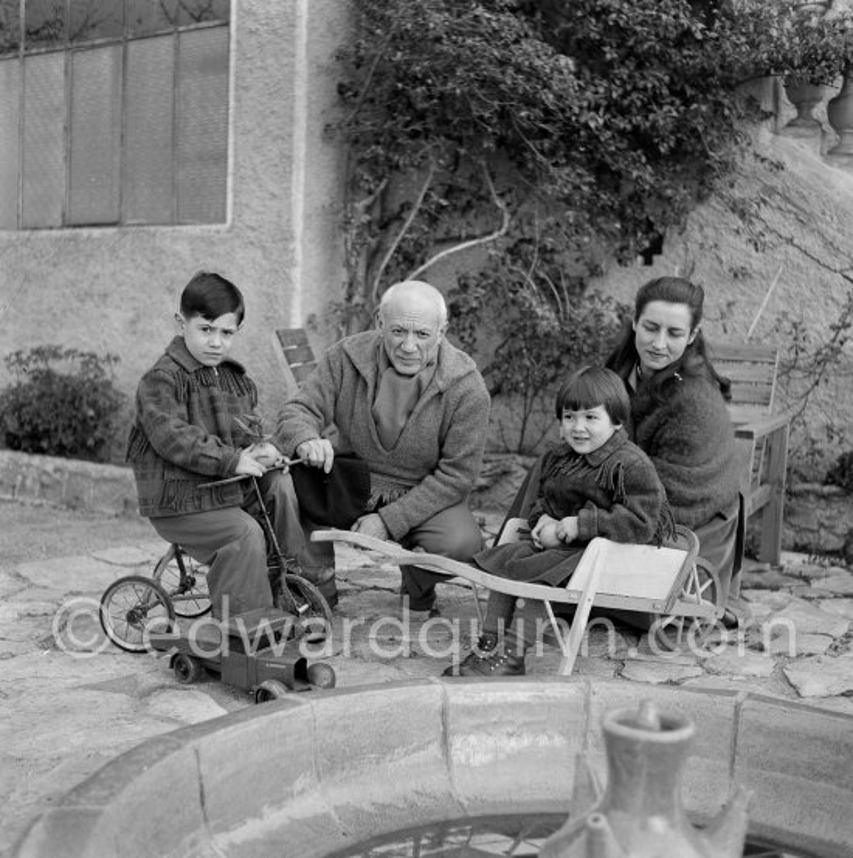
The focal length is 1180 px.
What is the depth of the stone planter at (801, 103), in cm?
653.1
